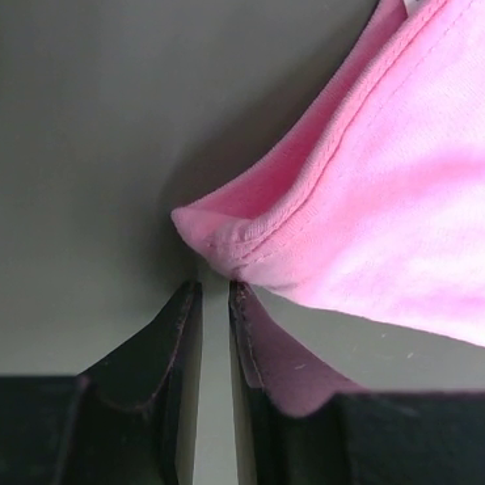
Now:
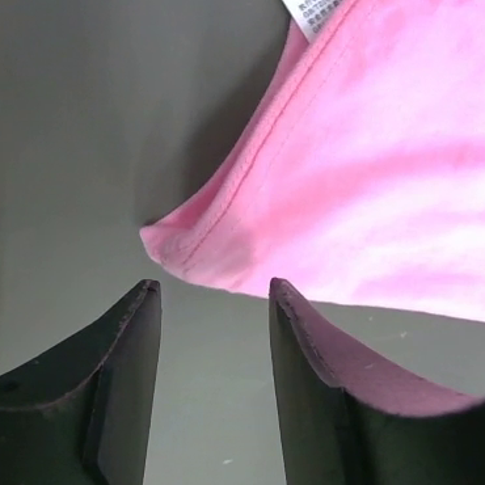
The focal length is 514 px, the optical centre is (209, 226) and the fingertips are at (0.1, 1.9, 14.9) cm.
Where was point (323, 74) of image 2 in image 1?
[423, 50]
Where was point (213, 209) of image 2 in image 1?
[294, 194]
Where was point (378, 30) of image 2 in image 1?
out of view
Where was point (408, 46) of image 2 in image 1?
out of view
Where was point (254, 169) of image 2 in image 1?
[340, 152]
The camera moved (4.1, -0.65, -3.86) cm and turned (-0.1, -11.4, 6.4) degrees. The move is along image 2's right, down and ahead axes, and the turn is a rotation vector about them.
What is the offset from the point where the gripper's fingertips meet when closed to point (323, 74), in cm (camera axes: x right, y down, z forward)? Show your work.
Same point in image 1: (423, 50)
Lens distortion: small
Corrected for the turn = (423, 50) rotated by (0.1, 11.4, -6.4) degrees = (531, -2)
Shift in x = 531 - 323 = 208 px
Pixels from centre = 531 - 209 = 322 px
Depth = (focal length * move right - pixels from centre * move ahead) / shift = (514 * 4.1 - 322 * (-3.86)) / 208 = (2107.4 - (-1242.92)) / 208 = 3350.32 / 208 = 16.1 cm
Right of the camera = (x - centre x) * depth / focal length = (323 - 209) * 16.1 / 514 = 3.6 cm
Down from the camera = (y - centre y) * depth / focal length = (74 - 226) * 16.1 / 514 = -4.8 cm
Offset = (right, down, depth) - fingertips = (3.6, -4.8, 16.1) - (0.1, 1.9, 14.9) = (3.5, -6.7, 1.2) cm
Between the fingers? no
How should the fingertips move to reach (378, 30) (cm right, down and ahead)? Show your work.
Same point in image 1: out of view, so can't triangulate
Estimated depth: about 15.7 cm
Right of the camera = (x - centre x) * depth / focal length = (378 - 209) * 15.7 / 514 = 5.2 cm
Down from the camera = (y - centre y) * depth / focal length = (30 - 226) * 15.7 / 514 = -6.0 cm
Offset = (right, down, depth) - fingertips = (5.2, -6.0, 15.7) - (0.1, 1.9, 14.9) = (5.1, -7.9, 0.8) cm
Between the fingers? no
